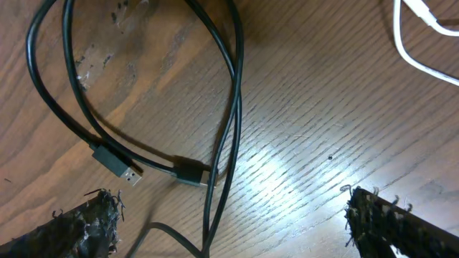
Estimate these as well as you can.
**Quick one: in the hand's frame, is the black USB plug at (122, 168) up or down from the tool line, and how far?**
In gripper coordinates, the vertical correction needed to align with the black USB plug at (122, 168) is 3.0 cm down.

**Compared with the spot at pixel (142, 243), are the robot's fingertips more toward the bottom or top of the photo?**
The robot's fingertips are nearer the top of the photo than the spot at pixel (142, 243).

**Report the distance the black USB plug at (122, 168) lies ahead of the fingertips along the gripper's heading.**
The black USB plug at (122, 168) is 7.6 cm ahead.

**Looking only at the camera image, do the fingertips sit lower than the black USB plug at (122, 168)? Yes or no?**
Yes.

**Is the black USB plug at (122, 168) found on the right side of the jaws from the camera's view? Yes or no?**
No

